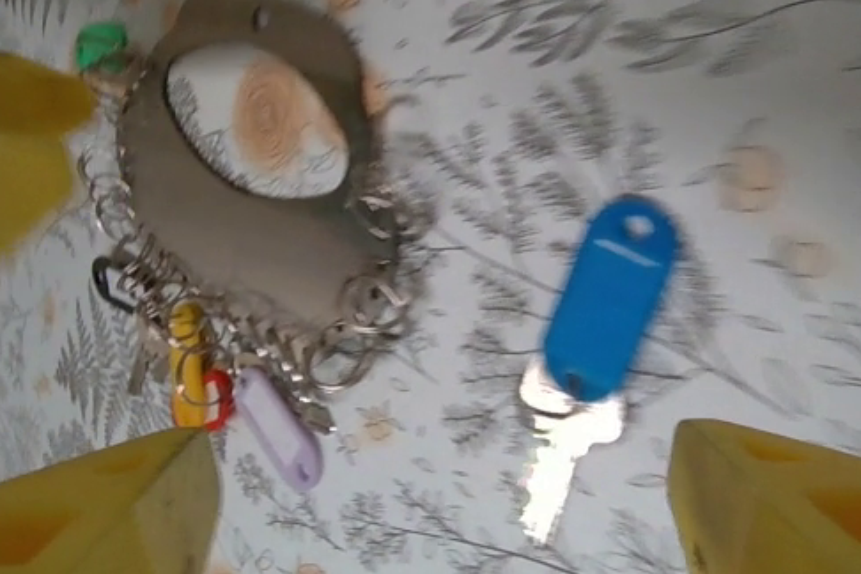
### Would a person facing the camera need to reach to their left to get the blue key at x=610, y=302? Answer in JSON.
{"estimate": "yes"}

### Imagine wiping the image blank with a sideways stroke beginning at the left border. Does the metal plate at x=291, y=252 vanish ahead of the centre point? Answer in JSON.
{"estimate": "yes"}

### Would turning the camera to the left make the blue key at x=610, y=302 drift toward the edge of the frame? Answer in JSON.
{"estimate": "yes"}

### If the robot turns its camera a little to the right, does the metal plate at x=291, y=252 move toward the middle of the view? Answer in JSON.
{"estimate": "no"}

